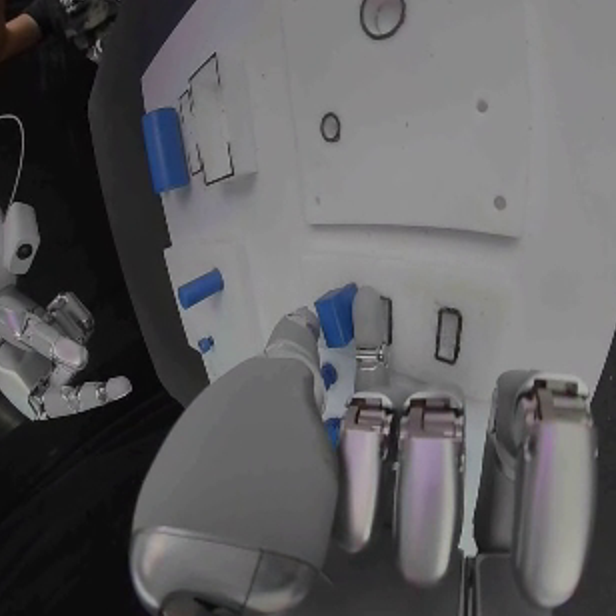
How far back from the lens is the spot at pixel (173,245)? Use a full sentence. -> The camera is separated from the spot at pixel (173,245) by 30.4 centimetres.
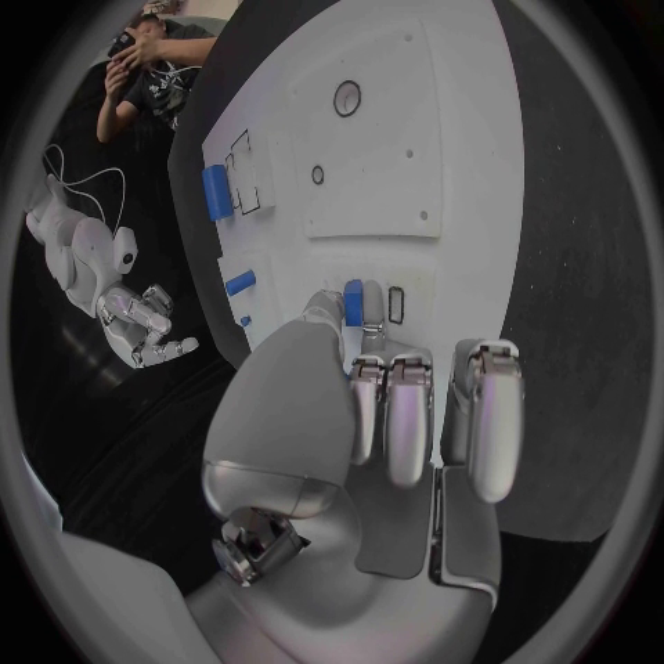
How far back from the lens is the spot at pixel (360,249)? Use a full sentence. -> The camera is separated from the spot at pixel (360,249) by 14.3 centimetres.
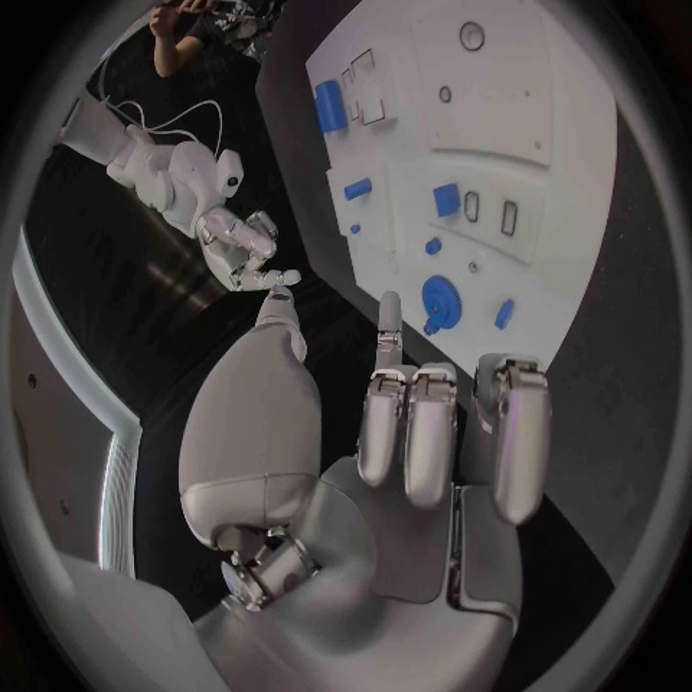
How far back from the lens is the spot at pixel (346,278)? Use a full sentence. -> The camera is separated from the spot at pixel (346,278) by 52.1 centimetres.
